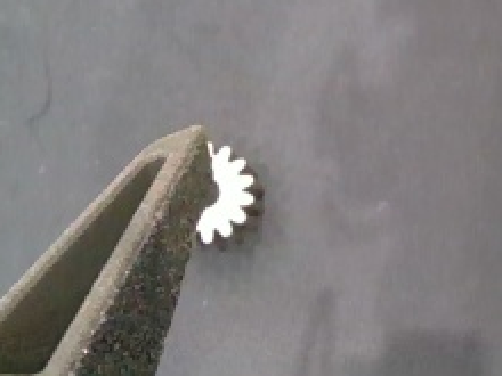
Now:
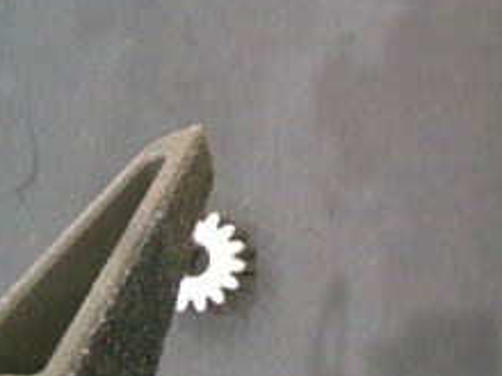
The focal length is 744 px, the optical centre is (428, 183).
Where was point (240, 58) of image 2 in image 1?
[258, 3]
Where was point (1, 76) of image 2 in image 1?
[20, 8]
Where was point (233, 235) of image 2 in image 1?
[244, 169]
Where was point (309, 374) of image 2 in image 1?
[310, 315]
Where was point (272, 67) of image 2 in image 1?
[289, 13]
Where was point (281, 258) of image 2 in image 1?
[288, 200]
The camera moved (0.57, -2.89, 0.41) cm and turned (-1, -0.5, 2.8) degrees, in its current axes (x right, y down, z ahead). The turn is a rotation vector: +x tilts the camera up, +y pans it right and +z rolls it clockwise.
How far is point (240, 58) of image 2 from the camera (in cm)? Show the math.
Same point in image 1: (258, 3)
Lens distortion: small
Without the rotation = (258, 3) rotated by (1, 0.5, -2.8) degrees = (255, -2)
Parallax in y = -2 − 58 = -60 px
Pixels from centre = -2 − 183 = -185 px
Depth = (focal length × move down − pixels from centre × move ahead) / parallax = (744 × (-2.89) − (-185) × 0.41) / (-60) = (-2150.16 − (-75.85)) / (-60) = -2074.31 / (-60) = 34.6 cm
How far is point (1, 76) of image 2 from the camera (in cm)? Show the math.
Same point in image 1: (20, 8)
Lens distortion: small
Without the rotation = (20, 8) rotated by (1, 0.5, -2.8) degrees = (18, 15)
Parallax in y = 15 − 76 = -61 px
Pixels from centre = 15 − 183 = -168 px
Depth = (focal length × move down − pixels from centre × move ahead) / parallax = (744 × (-2.89) − (-168) × 0.41) / (-61) = (-2150.16 − (-68.88)) / (-61) = -2081.28 / (-61) = 34.1 cm
